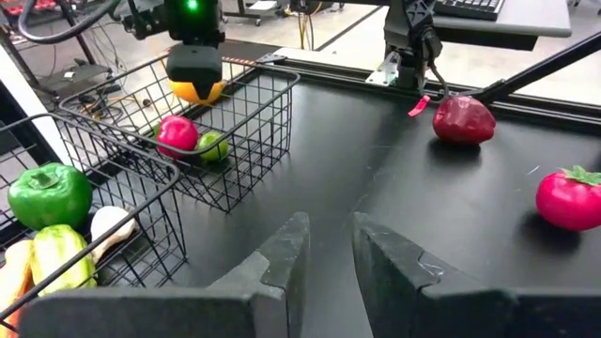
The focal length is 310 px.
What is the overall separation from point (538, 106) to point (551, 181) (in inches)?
11.30

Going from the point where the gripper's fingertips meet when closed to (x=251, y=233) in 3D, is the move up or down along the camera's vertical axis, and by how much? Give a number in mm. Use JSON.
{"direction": "down", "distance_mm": 59}

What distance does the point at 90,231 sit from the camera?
402mm

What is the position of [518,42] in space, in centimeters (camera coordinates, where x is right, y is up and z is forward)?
(55.8, 33.4, 77.8)

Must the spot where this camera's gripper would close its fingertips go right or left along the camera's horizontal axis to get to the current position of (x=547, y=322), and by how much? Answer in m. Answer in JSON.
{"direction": "right", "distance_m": 0.019}

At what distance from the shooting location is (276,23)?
4.07 meters

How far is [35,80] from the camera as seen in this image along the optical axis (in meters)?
2.85

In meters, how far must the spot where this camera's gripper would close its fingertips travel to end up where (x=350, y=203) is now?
0.31

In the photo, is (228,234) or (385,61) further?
(385,61)

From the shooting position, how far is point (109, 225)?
35.7 centimetres

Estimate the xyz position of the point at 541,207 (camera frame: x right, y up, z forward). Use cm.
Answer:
(28.0, -4.1, 35.4)

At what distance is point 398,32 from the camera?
1.777 ft

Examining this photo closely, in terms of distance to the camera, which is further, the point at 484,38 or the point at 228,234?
the point at 484,38

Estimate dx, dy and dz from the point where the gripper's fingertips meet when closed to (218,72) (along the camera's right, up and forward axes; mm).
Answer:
(-108, 134, 242)

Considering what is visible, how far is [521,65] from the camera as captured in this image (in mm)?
2642

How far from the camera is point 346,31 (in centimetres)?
354.2

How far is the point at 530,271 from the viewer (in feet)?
1.05

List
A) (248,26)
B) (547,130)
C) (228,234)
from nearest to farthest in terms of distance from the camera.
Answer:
(228,234)
(547,130)
(248,26)

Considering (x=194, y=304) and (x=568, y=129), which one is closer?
(x=194, y=304)

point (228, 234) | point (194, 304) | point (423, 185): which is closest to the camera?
point (194, 304)

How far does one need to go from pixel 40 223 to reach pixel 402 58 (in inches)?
24.74

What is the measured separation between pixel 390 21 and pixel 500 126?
26.9 centimetres

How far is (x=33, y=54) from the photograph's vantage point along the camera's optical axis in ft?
11.00

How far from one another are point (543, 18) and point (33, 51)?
4609 millimetres

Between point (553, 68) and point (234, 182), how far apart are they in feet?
1.72

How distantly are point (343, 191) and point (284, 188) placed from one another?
0.09 meters

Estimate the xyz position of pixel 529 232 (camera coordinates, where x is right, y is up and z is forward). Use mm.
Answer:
(269, -72, 358)
